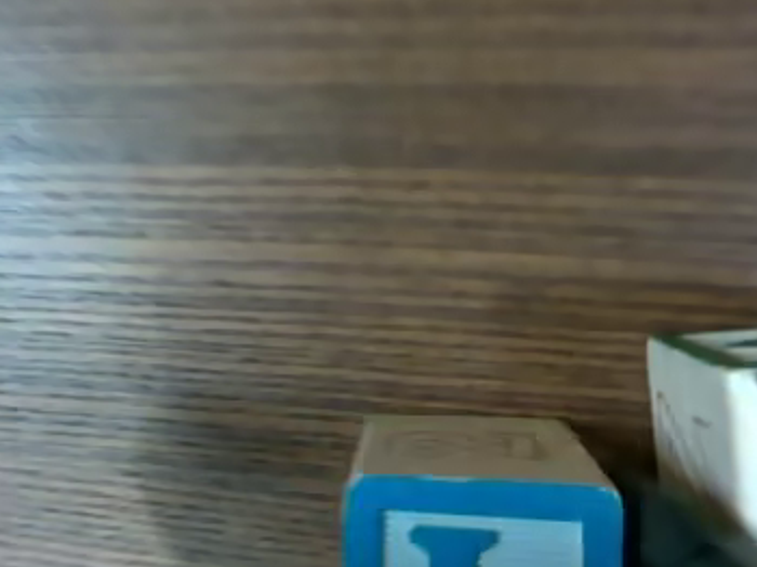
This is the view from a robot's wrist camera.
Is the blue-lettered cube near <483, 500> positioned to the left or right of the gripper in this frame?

Right

